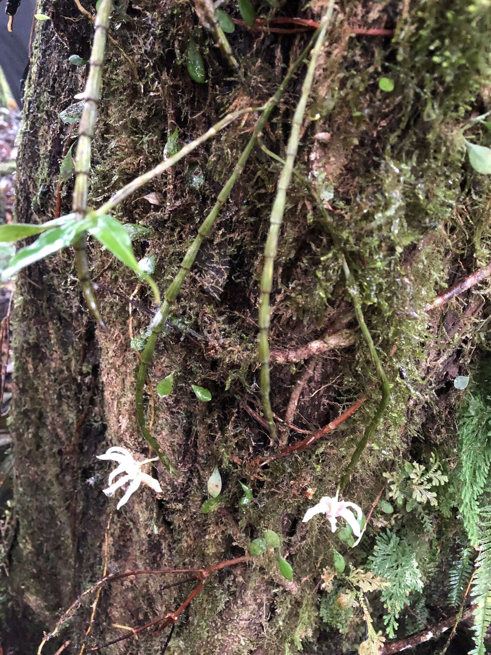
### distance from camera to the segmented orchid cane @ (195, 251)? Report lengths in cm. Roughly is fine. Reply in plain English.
The segmented orchid cane @ (195, 251) appears at a camera distance of 29 centimetres.

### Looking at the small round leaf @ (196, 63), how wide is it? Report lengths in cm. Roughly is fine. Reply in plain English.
The physical width of the small round leaf @ (196, 63) comes out to 1 centimetre.

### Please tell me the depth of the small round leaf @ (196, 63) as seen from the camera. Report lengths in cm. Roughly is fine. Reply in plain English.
The range from the camera to the small round leaf @ (196, 63) is 29 centimetres.

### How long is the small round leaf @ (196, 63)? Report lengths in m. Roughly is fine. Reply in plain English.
The real-world length of the small round leaf @ (196, 63) comes to approximately 0.03 metres.

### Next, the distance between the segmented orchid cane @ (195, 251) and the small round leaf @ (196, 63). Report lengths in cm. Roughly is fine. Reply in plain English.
As the crow flies, the segmented orchid cane @ (195, 251) to the small round leaf @ (196, 63) is 12 centimetres.

